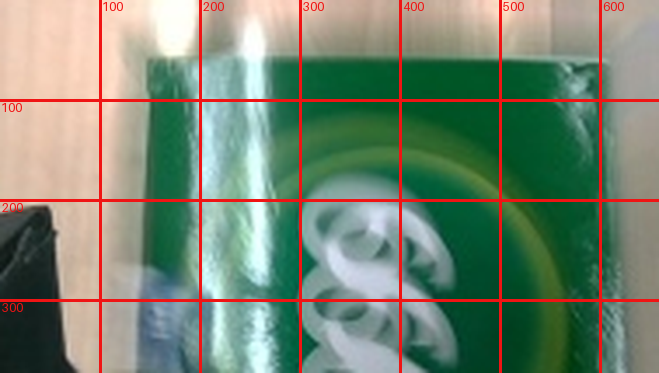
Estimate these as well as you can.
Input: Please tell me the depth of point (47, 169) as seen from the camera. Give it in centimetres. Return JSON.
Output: {"result_cm": 19.8}
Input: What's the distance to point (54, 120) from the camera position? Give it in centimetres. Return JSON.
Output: {"result_cm": 20.0}
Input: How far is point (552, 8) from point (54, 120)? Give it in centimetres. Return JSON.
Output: {"result_cm": 13.8}
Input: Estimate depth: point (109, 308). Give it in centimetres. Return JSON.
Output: {"result_cm": 19.2}
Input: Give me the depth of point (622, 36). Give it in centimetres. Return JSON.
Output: {"result_cm": 21.0}
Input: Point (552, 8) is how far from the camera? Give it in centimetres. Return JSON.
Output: {"result_cm": 21.0}
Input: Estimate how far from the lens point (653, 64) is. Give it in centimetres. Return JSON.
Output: {"result_cm": 20.9}
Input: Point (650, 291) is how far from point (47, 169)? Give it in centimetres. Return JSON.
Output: {"result_cm": 16.1}
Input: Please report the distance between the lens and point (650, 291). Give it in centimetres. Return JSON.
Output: {"result_cm": 19.9}
